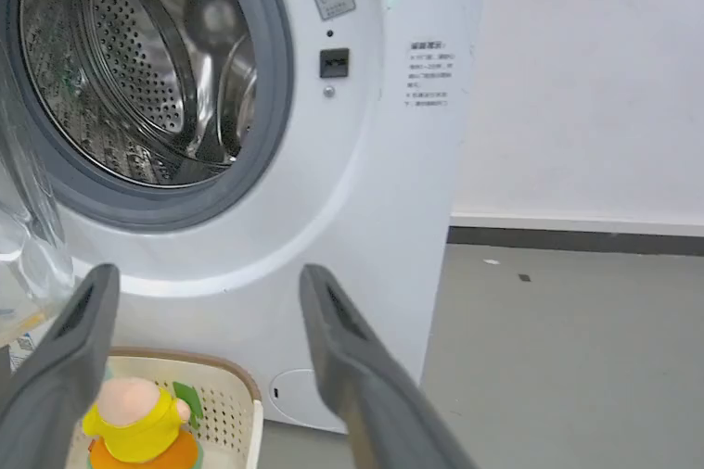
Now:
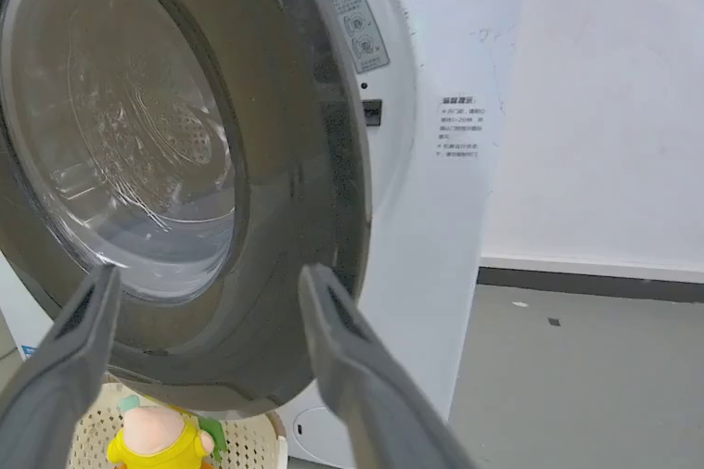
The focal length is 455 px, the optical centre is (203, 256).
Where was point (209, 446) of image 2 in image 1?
[185, 414]
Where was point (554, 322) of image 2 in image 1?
[524, 278]
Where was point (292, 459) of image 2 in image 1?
[268, 422]
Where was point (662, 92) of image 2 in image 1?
[631, 44]
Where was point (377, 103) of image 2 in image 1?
[344, 52]
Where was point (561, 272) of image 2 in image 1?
[531, 229]
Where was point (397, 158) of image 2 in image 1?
[365, 110]
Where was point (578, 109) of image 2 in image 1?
[548, 64]
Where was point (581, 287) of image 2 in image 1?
[549, 243]
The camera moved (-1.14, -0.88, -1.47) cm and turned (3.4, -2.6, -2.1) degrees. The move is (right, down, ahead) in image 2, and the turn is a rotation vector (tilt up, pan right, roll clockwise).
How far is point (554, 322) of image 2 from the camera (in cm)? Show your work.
In image 1: (524, 278)
Lens distortion: small
Corrected for the turn = (524, 278) rotated by (-3.4, 2.6, 2.1) degrees = (556, 319)
Disparity in y = 319 − 322 = -3 px, too small to triangulate
Estimated depth ≈ 79.9 cm
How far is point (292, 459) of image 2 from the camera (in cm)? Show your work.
In image 1: (268, 422)
Lens distortion: small
Corrected for the turn = (268, 422) rotated by (-3.4, 2.6, 2.1) degrees = (284, 457)
Disparity in x = 284 − 292 = -8 px, too small to triangulate
Estimated depth ≈ 63.4 cm
